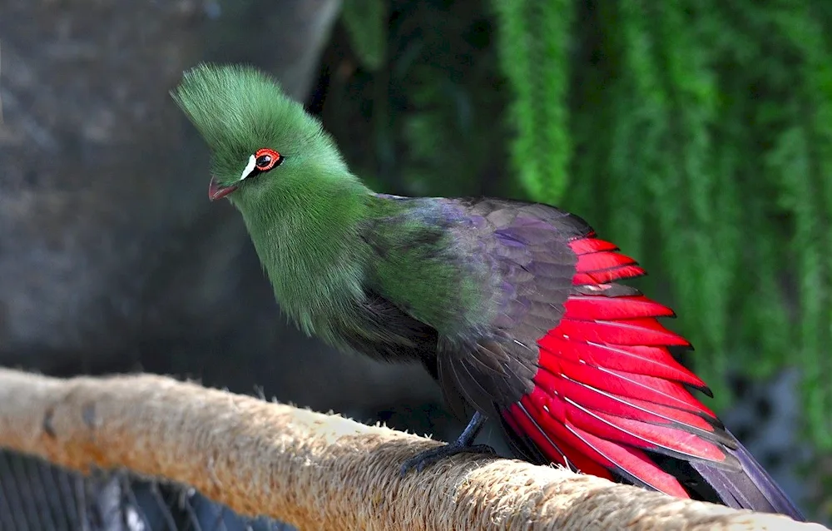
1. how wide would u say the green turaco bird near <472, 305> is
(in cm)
14.2cm
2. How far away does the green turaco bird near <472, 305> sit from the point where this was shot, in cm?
56.9cm
